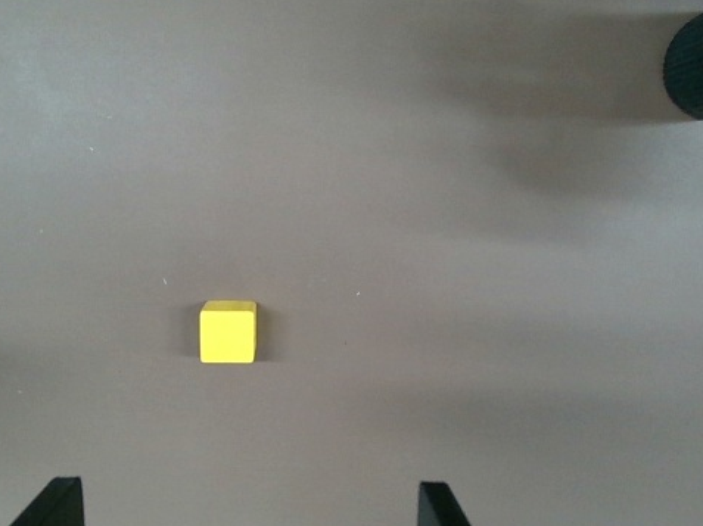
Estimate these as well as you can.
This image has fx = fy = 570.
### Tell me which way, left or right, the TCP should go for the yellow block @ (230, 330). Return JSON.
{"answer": "left"}

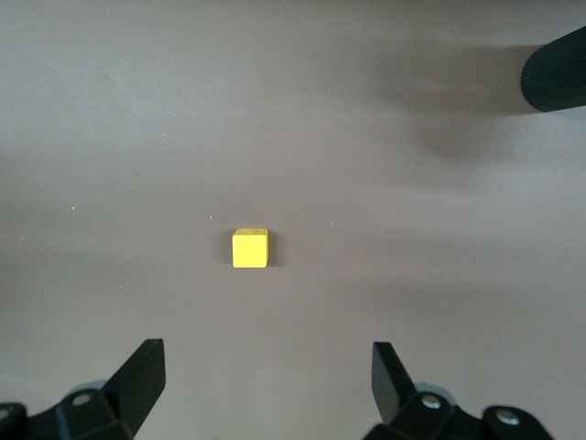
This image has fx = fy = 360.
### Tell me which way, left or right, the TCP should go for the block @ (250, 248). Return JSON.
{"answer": "left"}

